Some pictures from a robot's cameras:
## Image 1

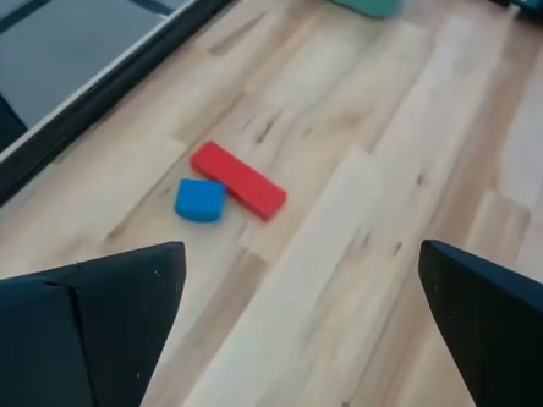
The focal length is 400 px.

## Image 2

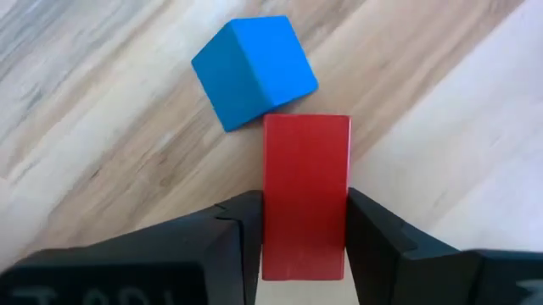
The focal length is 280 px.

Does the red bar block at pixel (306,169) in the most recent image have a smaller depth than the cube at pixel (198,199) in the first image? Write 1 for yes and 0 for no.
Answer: 1
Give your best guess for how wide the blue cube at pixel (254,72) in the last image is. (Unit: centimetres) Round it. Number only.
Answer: 4
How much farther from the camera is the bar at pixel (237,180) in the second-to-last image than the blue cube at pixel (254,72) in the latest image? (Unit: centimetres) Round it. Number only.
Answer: 27
